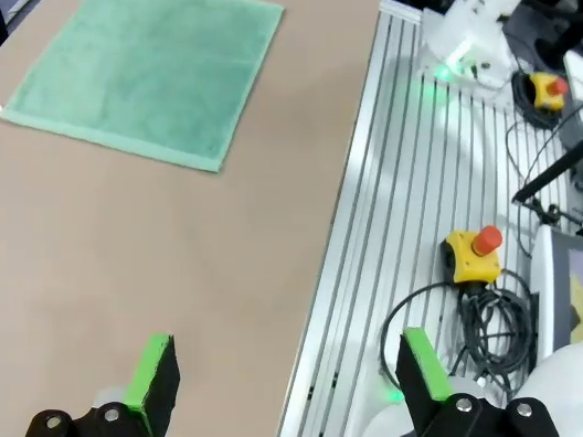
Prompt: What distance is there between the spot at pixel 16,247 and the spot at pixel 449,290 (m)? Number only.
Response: 0.627

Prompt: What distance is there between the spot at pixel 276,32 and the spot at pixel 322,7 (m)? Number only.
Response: 0.113

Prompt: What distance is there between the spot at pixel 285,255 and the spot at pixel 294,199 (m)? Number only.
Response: 0.070

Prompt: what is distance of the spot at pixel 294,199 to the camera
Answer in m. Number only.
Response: 0.474

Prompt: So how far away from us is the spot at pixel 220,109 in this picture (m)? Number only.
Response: 0.503

